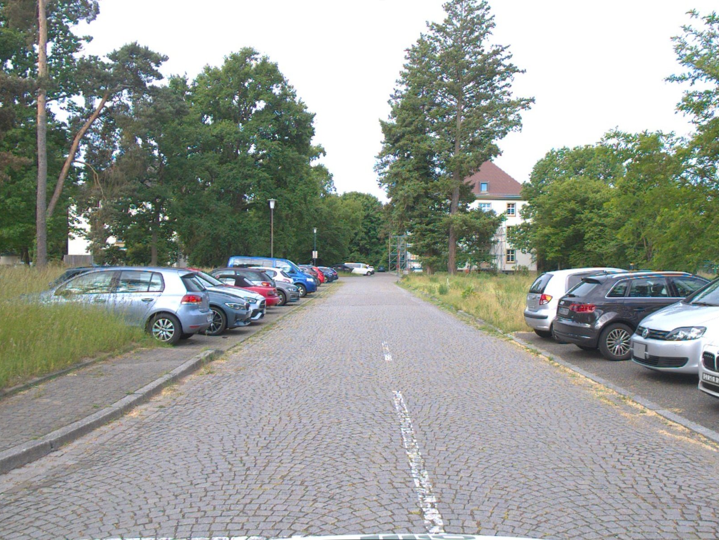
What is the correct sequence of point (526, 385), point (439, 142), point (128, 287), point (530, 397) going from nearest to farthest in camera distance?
1. point (530, 397)
2. point (526, 385)
3. point (128, 287)
4. point (439, 142)

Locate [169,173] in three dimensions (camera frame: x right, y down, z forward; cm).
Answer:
(-2044, -983, 7856)

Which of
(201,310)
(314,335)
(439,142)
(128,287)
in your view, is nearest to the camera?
(128,287)

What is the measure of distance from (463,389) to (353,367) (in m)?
2.52

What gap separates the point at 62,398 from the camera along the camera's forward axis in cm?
846

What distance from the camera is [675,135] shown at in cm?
1790

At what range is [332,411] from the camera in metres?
7.92

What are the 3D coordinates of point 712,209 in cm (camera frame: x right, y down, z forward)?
(823, -133, 1672)

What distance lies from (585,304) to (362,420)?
6.47 m

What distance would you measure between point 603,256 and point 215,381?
2797 inches

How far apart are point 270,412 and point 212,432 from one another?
99 cm

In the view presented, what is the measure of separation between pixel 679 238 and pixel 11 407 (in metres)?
16.5

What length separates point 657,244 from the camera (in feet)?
63.1

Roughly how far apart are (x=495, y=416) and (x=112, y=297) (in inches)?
290

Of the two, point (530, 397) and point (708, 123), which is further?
point (708, 123)

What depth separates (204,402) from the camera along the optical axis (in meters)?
8.86

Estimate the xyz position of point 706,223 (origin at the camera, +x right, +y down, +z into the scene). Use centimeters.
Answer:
(807, -103, 1666)

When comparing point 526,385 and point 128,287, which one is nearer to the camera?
point 526,385

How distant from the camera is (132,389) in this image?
909 centimetres

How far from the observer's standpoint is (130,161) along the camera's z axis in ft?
199

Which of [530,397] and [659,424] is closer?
[659,424]

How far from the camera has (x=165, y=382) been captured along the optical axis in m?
9.81

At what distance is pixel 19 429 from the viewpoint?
688 cm
